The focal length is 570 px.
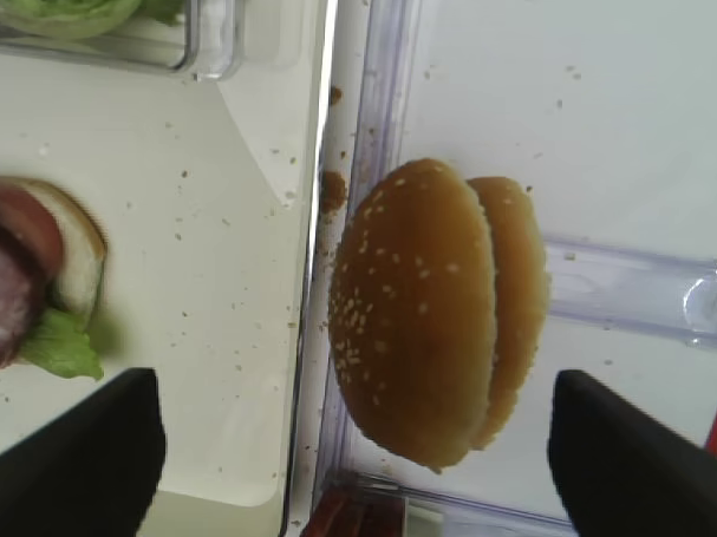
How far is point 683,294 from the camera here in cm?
23.6

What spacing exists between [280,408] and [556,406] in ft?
0.608

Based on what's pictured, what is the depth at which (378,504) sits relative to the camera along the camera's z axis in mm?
270

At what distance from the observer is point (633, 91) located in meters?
0.212

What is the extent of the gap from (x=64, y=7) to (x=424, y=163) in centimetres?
13.8

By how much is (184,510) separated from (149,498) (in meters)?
0.212

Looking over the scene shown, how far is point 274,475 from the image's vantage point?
0.971 ft

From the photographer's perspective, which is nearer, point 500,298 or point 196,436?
point 500,298

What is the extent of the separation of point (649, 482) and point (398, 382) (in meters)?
0.071

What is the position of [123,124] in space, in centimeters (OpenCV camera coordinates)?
(-9.8, -6.0, 24.1)

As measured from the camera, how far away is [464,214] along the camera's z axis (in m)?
0.149

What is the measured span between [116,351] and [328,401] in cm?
10.6

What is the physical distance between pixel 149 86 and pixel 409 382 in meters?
0.167

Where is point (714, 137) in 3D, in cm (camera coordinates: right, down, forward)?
(13.1, -4.8, 21.4)

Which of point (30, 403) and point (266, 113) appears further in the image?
point (30, 403)

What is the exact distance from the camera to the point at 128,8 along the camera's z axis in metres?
0.201

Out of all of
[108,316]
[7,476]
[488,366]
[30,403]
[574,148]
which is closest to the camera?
[7,476]

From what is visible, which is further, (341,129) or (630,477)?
(341,129)

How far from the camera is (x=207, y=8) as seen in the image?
0.214m

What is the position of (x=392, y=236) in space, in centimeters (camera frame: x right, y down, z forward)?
(0.9, -0.8, 15.3)

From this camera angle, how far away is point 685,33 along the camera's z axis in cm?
20.3

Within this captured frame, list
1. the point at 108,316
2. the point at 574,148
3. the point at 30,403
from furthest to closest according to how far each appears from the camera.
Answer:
the point at 30,403
the point at 108,316
the point at 574,148

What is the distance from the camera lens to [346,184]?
0.239 metres
